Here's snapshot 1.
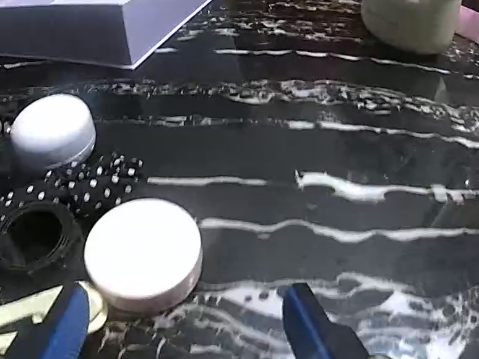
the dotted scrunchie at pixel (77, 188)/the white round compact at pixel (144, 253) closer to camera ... white round compact
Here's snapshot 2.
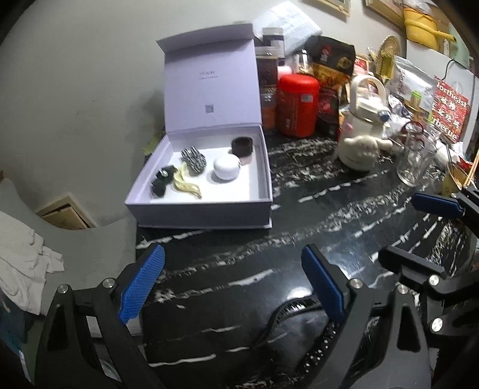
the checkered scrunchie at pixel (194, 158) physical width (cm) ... 4
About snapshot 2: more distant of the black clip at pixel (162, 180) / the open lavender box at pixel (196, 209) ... black clip
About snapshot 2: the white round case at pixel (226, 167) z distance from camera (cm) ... 32
